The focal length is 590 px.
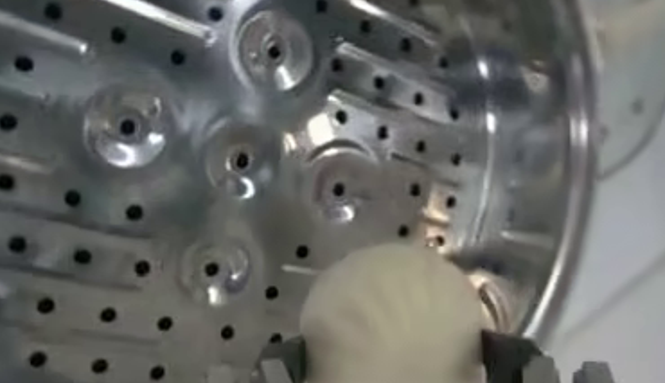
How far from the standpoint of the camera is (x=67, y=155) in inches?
9.66

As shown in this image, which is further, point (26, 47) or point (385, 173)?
point (385, 173)

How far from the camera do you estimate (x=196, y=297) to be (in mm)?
277

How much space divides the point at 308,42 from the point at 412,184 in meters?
0.09

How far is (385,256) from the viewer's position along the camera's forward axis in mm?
233

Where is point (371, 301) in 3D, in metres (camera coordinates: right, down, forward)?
(0.015, 0.042, 0.226)

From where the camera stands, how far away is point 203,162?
26.9 centimetres

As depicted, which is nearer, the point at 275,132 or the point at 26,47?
the point at 26,47

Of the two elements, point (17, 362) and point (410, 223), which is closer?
point (17, 362)

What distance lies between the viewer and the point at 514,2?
279mm

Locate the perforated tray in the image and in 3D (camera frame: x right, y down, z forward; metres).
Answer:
[153, 144], at (-0.076, -0.020, 0.259)

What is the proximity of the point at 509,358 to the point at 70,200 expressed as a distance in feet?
0.60

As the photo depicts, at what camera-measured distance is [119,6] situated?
24.6cm

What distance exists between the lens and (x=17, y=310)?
24.7 cm

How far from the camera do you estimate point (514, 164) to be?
1.022ft

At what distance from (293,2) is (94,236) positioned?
136 millimetres

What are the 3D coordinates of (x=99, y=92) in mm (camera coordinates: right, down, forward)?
(-94, -40, 247)

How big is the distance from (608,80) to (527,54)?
0.33 meters
